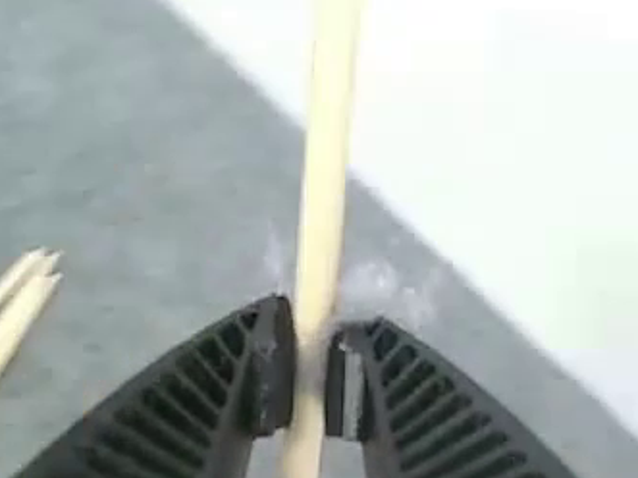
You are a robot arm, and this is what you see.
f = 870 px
In this photo, does the point at (93, 45) lie less than 300mm from the point the shot was taken from? (yes/no)
No.
Tell me the distance between the point at (236, 141) and the point at (62, 149). Tell me briefly.
It comes to 101mm.
How far from the point at (442, 76) is the point at (79, 301)? Tell me briefly.
approx 219mm
